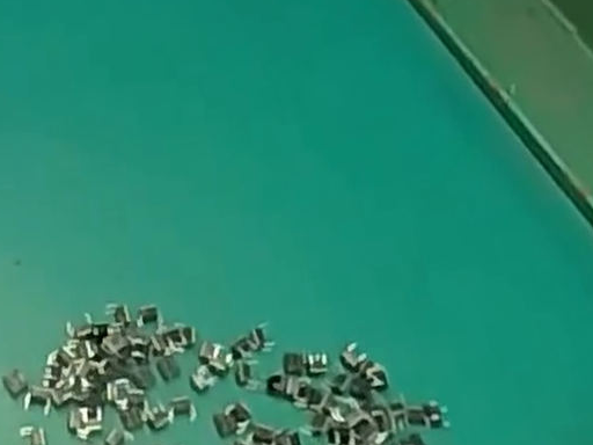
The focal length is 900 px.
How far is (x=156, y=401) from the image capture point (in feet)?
0.99

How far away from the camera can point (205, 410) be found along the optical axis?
1.001ft

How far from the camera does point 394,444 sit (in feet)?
1.04

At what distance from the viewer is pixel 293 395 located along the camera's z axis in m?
0.32

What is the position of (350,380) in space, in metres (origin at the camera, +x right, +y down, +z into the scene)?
(0.014, 0.051, 0.323)

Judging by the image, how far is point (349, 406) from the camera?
1.043ft

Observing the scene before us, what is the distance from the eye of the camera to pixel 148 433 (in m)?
0.29

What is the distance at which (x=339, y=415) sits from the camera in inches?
12.43

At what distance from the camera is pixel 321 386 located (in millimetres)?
321

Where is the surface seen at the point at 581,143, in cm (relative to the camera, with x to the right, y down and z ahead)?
(10.8, -3.4, 40.1)

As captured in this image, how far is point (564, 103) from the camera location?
40.8cm
